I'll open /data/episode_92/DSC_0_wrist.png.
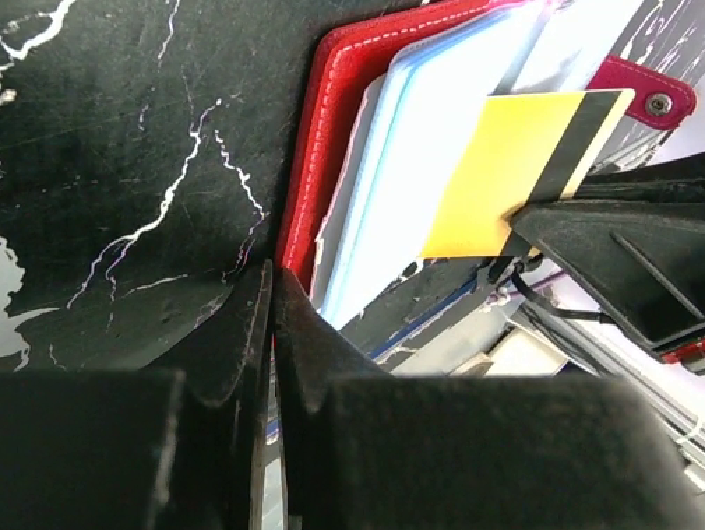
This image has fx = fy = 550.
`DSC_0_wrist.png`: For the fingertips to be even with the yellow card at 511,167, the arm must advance 5.2 centimeters.
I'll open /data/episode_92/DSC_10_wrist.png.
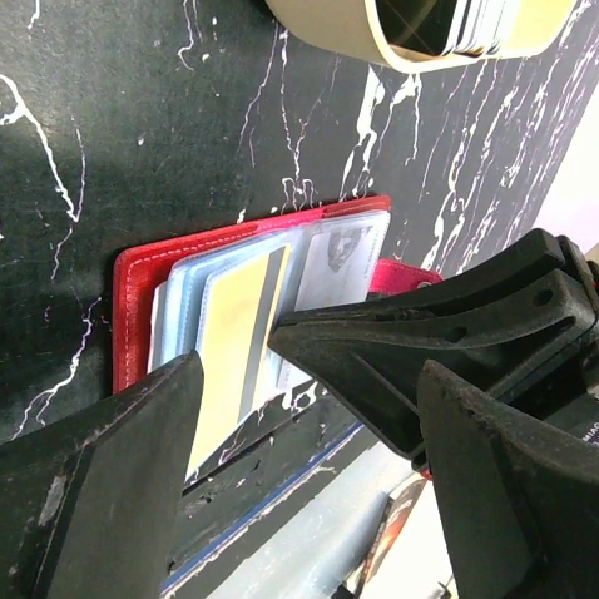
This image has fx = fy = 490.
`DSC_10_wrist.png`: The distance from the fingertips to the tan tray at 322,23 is 9.4 centimeters.
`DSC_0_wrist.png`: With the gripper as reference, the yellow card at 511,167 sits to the right.
